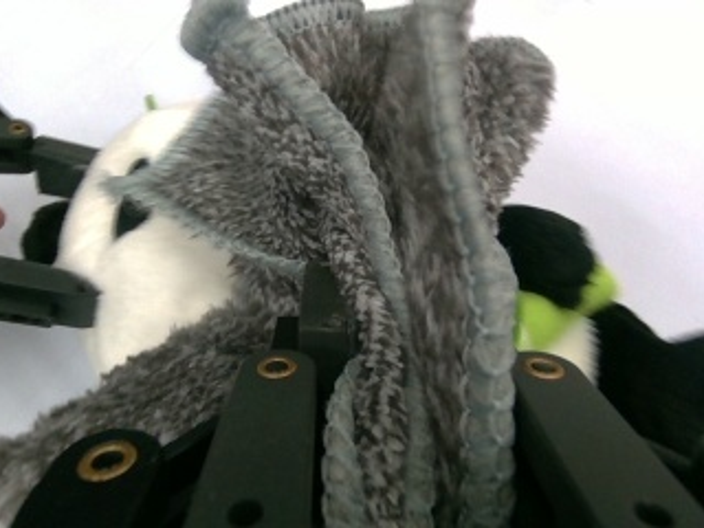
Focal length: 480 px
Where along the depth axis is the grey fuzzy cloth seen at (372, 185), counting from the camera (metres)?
Approximately 0.086 metres.
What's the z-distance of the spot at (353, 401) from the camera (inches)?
Roughly 3.0 inches.
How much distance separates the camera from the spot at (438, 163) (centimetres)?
Maybe 7.9 centimetres.
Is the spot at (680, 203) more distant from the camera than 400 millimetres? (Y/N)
N
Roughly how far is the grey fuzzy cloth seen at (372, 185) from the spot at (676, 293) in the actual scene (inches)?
About 7.3 inches, straight-line.
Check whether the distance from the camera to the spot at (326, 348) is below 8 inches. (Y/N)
Y
